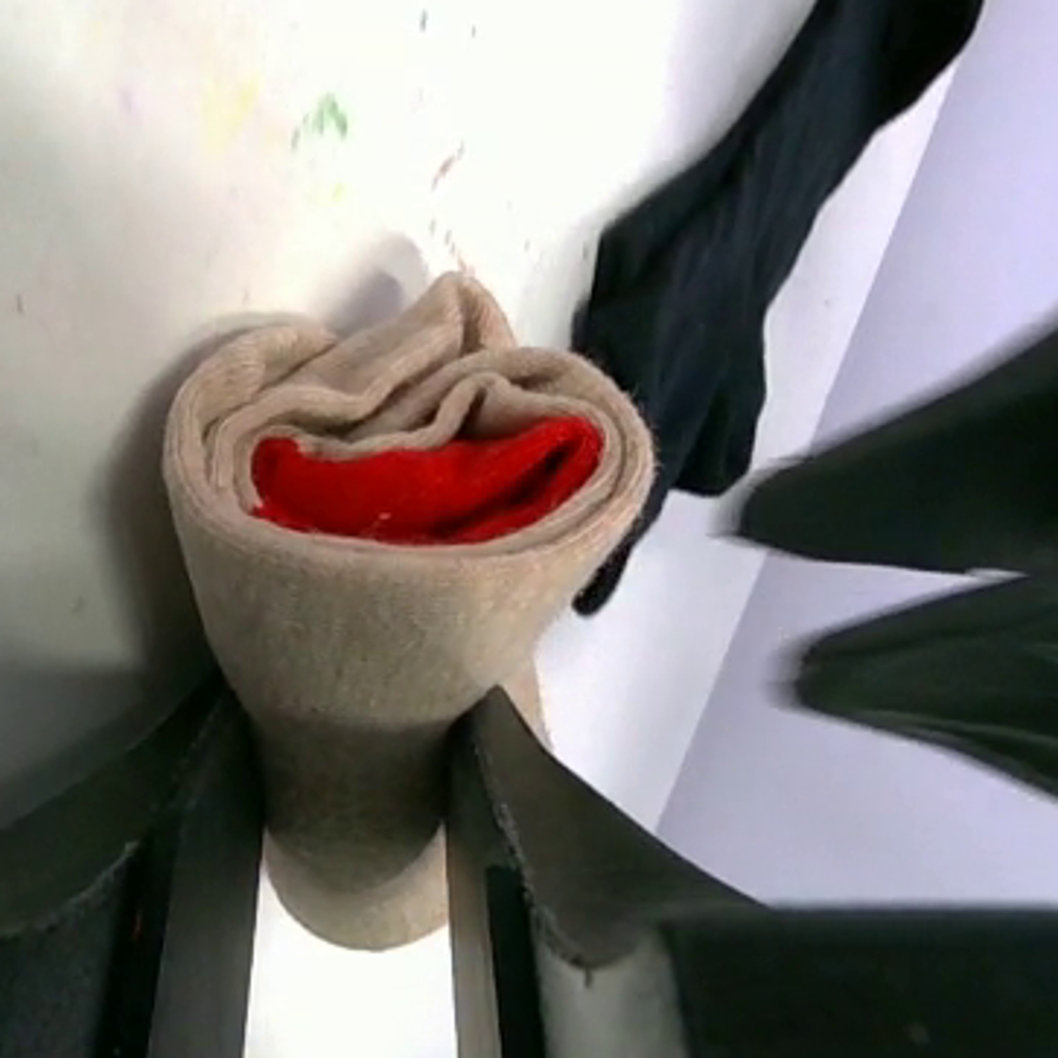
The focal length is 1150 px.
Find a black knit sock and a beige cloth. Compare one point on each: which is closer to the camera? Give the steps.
Black knit sock: pixel (692, 263), depth ~ 23.3 cm
Beige cloth: pixel (357, 648), depth ~ 10.8 cm
Depths: 10.8 < 23.3
Answer: beige cloth
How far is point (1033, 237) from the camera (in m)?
0.60
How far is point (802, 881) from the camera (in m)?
0.60
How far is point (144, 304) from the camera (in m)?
0.11
